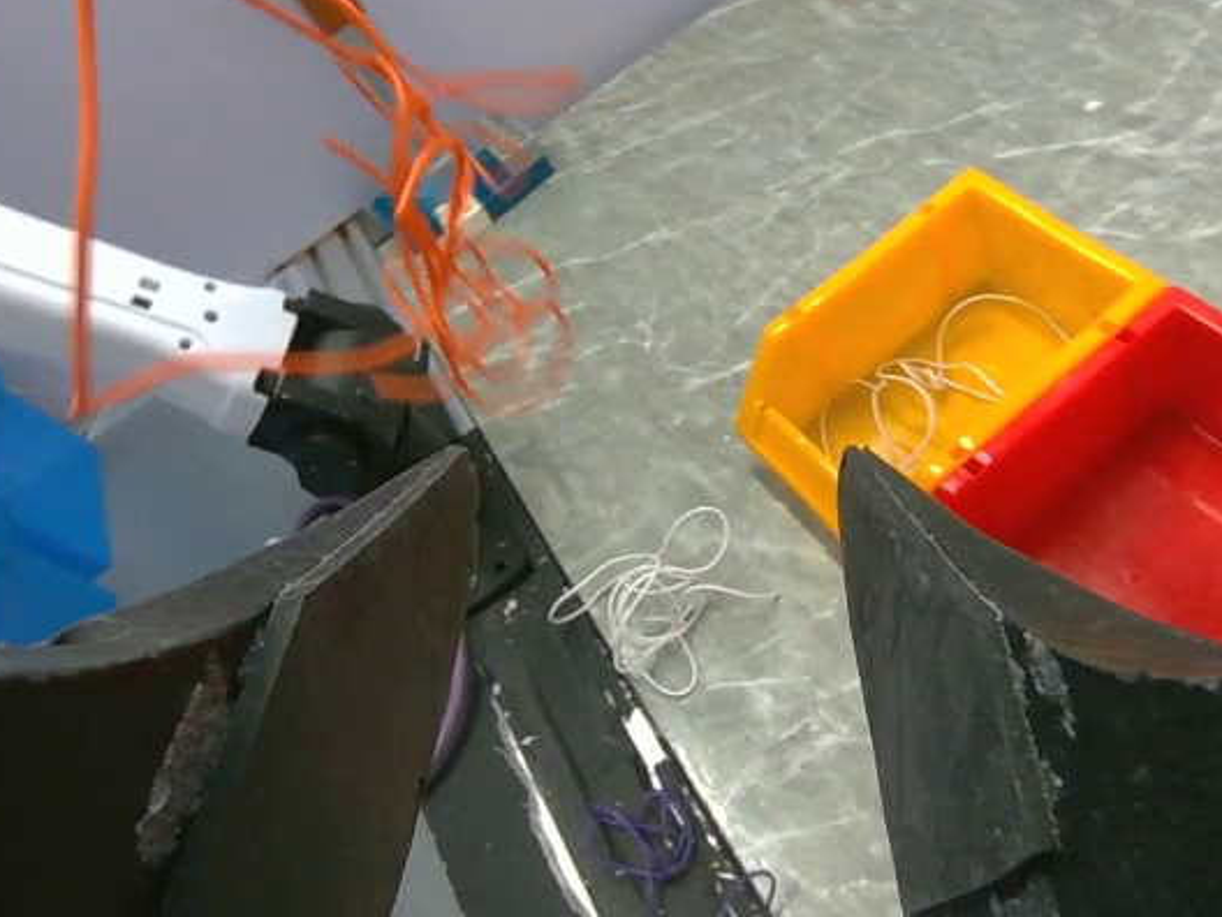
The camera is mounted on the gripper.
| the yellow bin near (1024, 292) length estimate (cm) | 18 |
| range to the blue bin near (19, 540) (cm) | 54 |
